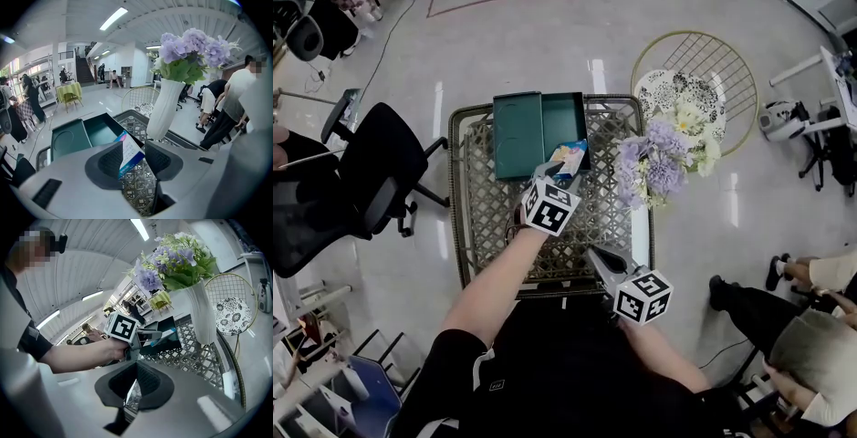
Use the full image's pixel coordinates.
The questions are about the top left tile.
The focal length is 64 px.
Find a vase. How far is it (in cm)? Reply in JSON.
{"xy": [164, 107], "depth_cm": 18.5}
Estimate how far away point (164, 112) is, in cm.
18.9
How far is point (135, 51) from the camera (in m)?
2.840
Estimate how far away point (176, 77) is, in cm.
13.7
